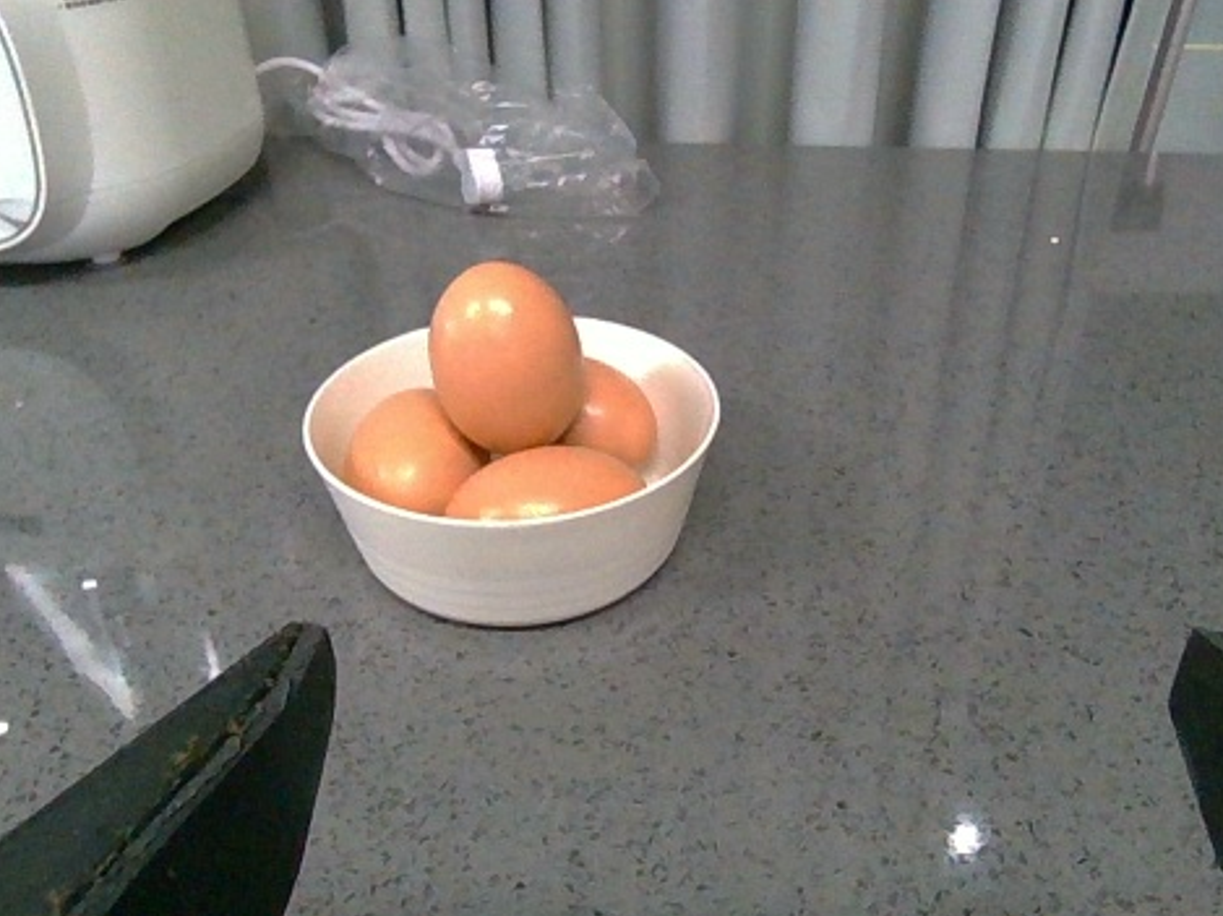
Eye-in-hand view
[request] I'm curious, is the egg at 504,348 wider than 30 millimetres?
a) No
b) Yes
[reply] b
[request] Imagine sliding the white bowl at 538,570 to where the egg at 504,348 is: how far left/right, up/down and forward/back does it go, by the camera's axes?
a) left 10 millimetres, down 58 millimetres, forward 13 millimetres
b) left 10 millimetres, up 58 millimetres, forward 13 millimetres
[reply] b
